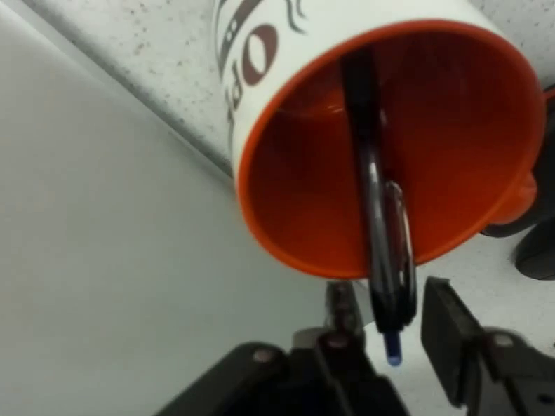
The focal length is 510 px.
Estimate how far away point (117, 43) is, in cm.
19.6
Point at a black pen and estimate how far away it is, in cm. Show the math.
Position in the image: (384, 253)
Edge pixels: (361, 209), (404, 203)
Apparent size = √((404 − 361)² + (209 − 203)²) = 43 px
Real size ≈ 1.4 cm
Distance = focal length × real size / apparent size = 510 × 1.4 / 43 = 16.6 cm
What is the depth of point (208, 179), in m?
0.230
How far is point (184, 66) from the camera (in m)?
0.208
